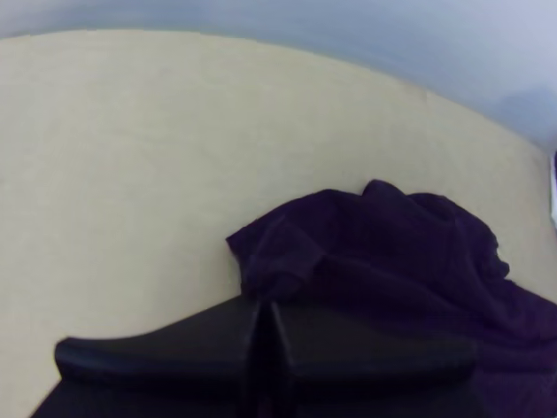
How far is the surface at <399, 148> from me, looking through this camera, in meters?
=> ~0.297 m.
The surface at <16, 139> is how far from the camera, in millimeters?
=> ~191 mm.
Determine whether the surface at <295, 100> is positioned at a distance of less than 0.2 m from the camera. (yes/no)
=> No.
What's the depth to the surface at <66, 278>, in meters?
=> ~0.172 m.
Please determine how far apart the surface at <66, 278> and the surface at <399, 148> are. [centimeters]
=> ~32.0 cm.
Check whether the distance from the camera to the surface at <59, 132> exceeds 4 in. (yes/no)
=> Yes.
